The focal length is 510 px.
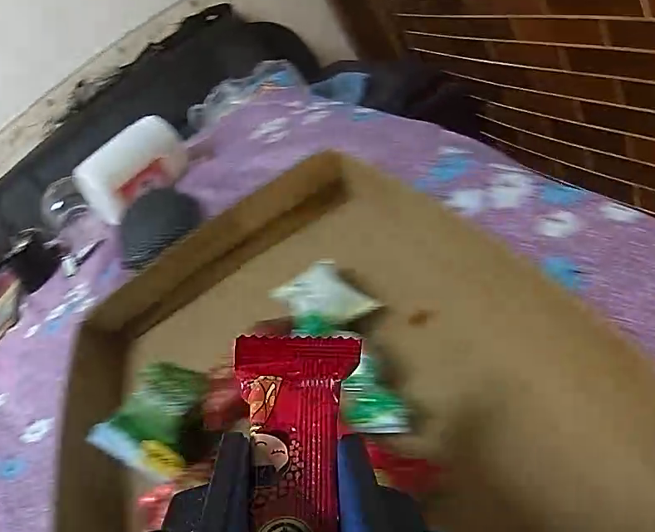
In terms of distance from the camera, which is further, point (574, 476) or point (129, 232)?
point (129, 232)

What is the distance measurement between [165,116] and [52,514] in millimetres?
1432

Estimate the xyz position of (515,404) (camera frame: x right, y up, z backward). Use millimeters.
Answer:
(68, -48, -168)

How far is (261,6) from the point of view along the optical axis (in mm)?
1624

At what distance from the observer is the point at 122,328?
0.320m

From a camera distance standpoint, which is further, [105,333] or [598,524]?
[105,333]

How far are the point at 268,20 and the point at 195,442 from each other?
1731mm

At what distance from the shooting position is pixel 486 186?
0.828 ft

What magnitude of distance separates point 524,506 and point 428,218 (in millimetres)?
138

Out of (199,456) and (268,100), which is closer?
(199,456)

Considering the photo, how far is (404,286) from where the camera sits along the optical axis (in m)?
0.246

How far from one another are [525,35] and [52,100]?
1441 millimetres

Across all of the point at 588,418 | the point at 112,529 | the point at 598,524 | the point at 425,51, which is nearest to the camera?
the point at 598,524

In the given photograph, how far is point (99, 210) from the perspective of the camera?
0.538 meters

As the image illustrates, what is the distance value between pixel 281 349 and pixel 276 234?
0.204 meters

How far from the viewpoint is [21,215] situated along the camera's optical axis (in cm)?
134.4

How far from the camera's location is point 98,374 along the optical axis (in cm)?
28.5

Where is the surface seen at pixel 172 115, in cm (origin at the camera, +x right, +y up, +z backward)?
(-45.8, 46.1, -144.3)

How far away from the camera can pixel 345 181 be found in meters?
0.332

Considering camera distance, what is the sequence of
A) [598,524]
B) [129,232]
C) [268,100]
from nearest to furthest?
[598,524] → [129,232] → [268,100]

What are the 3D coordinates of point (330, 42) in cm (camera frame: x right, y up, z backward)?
(2.4, 81.5, -173.5)

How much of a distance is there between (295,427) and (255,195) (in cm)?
22.3

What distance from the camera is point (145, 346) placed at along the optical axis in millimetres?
314
